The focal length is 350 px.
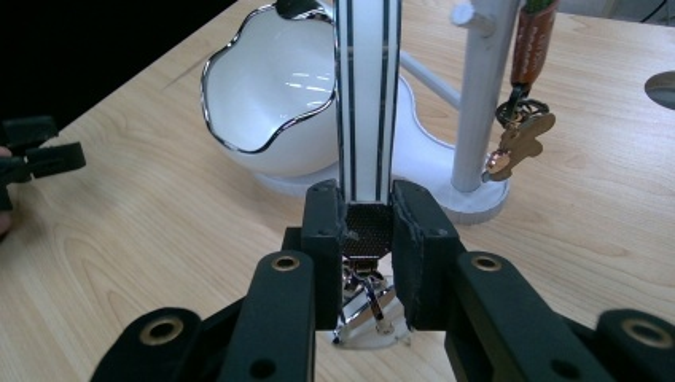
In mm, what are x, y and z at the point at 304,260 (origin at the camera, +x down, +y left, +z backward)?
(14, 7, -71)

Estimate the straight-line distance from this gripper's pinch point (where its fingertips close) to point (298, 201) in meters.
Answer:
0.18

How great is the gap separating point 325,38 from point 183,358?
0.25 m

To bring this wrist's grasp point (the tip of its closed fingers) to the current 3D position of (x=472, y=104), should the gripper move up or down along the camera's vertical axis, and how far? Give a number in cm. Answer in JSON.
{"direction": "up", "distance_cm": 5.4}

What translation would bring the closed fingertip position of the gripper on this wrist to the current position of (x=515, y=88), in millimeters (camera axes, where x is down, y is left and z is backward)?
(-57, -78, -56)

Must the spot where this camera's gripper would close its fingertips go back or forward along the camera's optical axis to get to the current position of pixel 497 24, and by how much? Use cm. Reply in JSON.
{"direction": "forward", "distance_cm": 3.6}

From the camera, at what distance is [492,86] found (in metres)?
0.17

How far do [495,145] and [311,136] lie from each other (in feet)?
0.51

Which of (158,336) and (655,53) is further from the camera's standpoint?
(655,53)

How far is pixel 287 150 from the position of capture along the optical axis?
22.3cm

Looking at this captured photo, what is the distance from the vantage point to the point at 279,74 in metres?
0.30

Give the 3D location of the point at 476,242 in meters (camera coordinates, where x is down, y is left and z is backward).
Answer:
(0.035, -0.095, -0.234)

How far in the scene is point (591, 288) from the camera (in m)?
0.20

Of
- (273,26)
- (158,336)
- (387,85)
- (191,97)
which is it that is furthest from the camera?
(191,97)

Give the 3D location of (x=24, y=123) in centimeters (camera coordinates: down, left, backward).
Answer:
(-6.8, 31.6, -34.8)

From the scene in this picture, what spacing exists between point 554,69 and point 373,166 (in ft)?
1.02

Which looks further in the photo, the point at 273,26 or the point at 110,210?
the point at 110,210

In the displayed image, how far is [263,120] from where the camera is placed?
12.10 inches

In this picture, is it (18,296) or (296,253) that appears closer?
(296,253)

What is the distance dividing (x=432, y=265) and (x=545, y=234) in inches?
7.55

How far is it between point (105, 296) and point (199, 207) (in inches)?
3.87

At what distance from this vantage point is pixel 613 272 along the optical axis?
0.674 ft

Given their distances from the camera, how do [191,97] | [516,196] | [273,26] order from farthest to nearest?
1. [191,97]
2. [273,26]
3. [516,196]

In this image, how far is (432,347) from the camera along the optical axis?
0.20 metres

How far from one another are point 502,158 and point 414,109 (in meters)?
0.11

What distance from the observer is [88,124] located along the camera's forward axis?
16.60 inches

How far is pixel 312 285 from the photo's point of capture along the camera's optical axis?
66 mm
